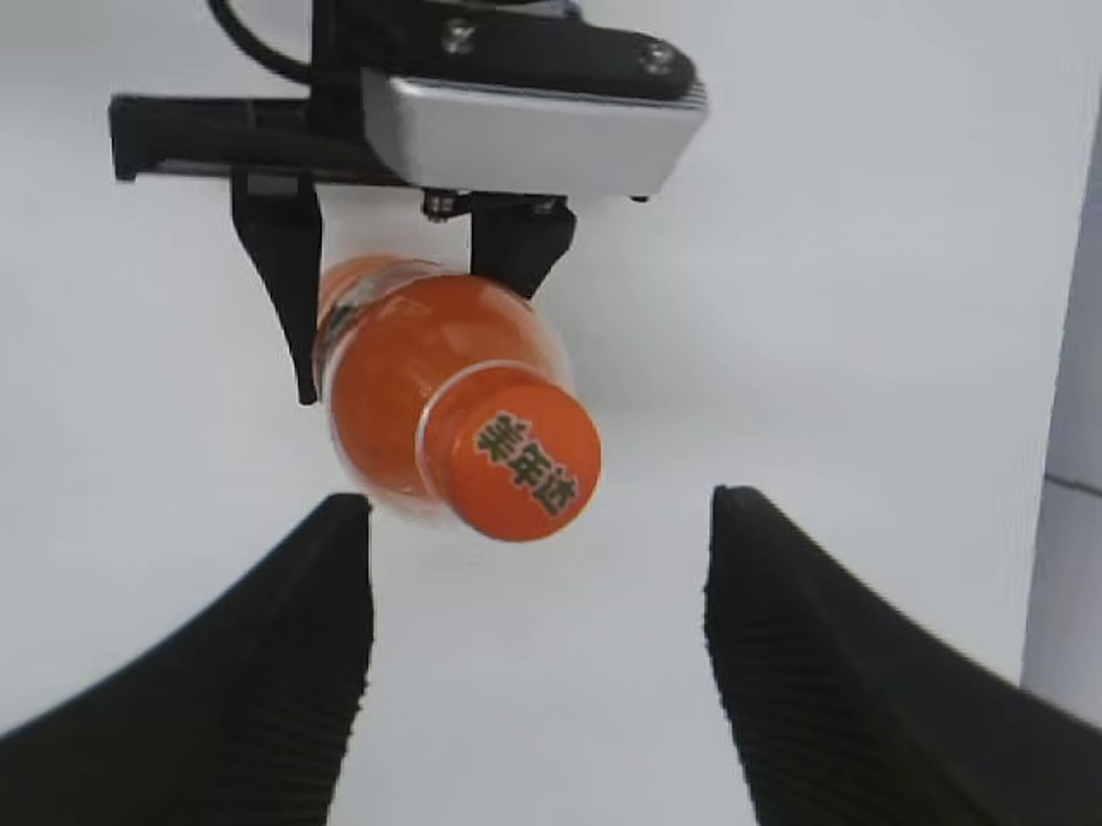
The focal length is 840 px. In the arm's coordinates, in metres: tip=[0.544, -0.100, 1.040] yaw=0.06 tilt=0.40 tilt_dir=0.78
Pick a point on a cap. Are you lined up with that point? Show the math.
Cap: at (513, 451)
Where the gripper would land: (493, 500)
Error right in the picture: about 0.004 m
Error up in the picture: about 0.009 m
Picture right, in the arm's axes = (cos(yaw), sin(yaw)) = (cos(0.06), sin(0.06)) = (0.998, 0.060)
Picture up, in the arm's axes = (-sin(yaw), cos(yaw)) = (-0.060, 0.998)
Move = error right * picture right + error up * picture up = 0.004 * (0.998, 0.060) + 0.009 * (-0.060, 0.998) = (0.003, 0.009) m
Target = tip + move = (0.544, -0.100) + (0.003, 0.009) = (0.547, -0.091) m
Length of the move = sqrt(0.003^2 + 0.009^2) = 0.009 m
Lined up (within 0.02 m)? 0.009 < 0.02, so yes
